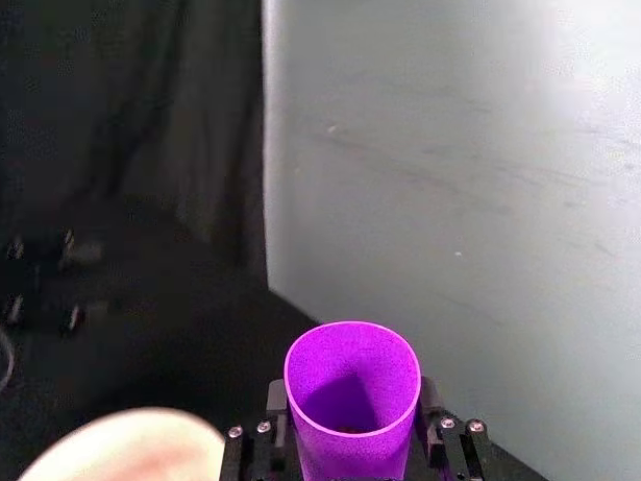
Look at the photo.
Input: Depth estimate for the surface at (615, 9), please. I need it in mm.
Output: 482 millimetres or so.
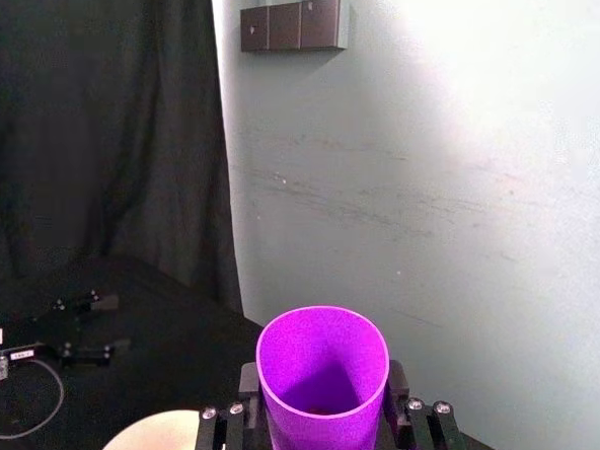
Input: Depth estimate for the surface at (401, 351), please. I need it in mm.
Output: 866 millimetres or so.
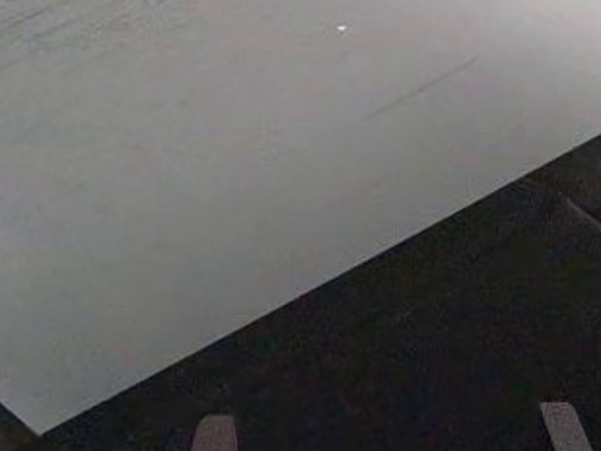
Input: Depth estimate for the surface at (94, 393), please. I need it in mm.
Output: 762 millimetres or so.
